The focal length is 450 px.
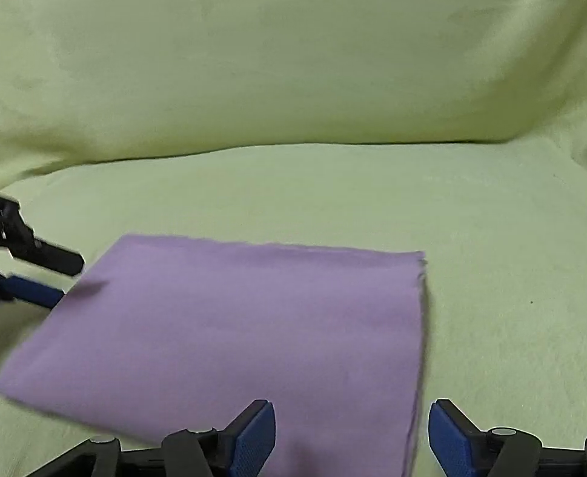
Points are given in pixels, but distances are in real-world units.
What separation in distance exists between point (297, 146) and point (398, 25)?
218 mm

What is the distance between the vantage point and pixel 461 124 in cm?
56.9

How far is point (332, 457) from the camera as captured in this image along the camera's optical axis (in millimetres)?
202

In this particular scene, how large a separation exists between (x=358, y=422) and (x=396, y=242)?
0.195 meters

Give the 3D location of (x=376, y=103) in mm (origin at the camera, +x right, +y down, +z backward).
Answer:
(106, -181, -577)

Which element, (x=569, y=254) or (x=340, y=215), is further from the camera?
(x=340, y=215)

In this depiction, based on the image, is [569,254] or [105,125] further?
[105,125]

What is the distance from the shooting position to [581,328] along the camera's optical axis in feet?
0.832

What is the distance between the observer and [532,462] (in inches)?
2.75

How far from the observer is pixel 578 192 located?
43.1cm

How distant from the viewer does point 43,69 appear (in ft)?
2.202

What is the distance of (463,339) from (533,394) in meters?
0.061

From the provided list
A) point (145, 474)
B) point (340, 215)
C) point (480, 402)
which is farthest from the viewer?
point (340, 215)

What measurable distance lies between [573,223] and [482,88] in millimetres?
244

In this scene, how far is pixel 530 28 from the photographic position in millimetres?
472

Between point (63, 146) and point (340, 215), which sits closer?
point (340, 215)

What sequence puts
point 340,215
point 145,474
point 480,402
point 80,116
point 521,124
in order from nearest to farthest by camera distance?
point 145,474 → point 480,402 → point 340,215 → point 521,124 → point 80,116

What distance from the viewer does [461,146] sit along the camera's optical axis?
0.580 meters

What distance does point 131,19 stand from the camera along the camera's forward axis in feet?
1.941

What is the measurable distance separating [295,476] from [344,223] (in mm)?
267

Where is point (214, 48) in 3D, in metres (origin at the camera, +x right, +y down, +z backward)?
(-0.115, -0.267, -0.587)

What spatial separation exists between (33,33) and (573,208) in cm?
86.0

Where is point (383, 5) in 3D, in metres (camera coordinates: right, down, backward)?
(0.103, -0.300, -0.513)
